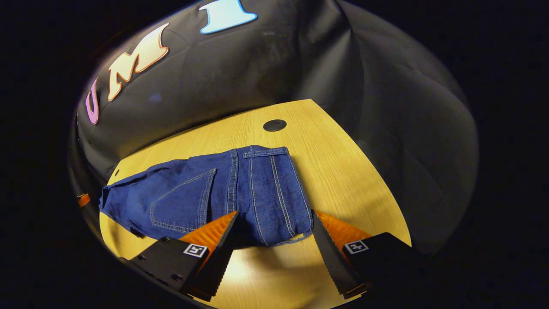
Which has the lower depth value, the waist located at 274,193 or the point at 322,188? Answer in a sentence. Between the point at 322,188 and the waist located at 274,193, the nearer to the camera turns out to be the waist located at 274,193.
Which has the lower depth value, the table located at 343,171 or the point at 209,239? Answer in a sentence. Between the point at 209,239 and the table located at 343,171, the nearer to the camera turns out to be the point at 209,239.
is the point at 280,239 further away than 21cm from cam nope
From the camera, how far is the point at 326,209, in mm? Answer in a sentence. From where the picture was taken, the point at 326,209 is about 156mm away.
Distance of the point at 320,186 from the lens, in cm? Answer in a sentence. The point at 320,186 lies at roughly 18.3cm from the camera.
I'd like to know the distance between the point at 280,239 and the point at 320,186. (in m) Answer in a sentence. From the point at 280,239 to the point at 320,186 it is 0.100m.
